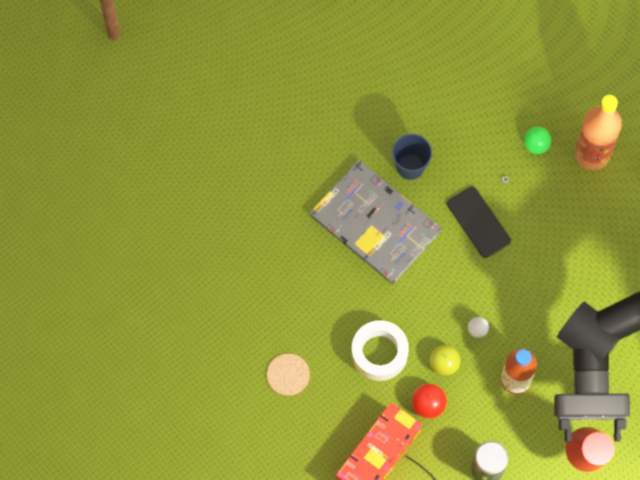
From the viewpoint of this photo, the bottle located at (518, 371) is 449 centimeters away.
The phone located at (478, 222) appears at a camera distance of 474 centimeters.
Seen from the camera, pixel (430, 426) lies at a depth of 461 centimeters.
Measured in 3D, the distance from the bottle located at (518, 371) to the phone located at (478, 222) is 39 centimeters.
Pixel (109, 230) and pixel (369, 454) are 74 centimeters apart.
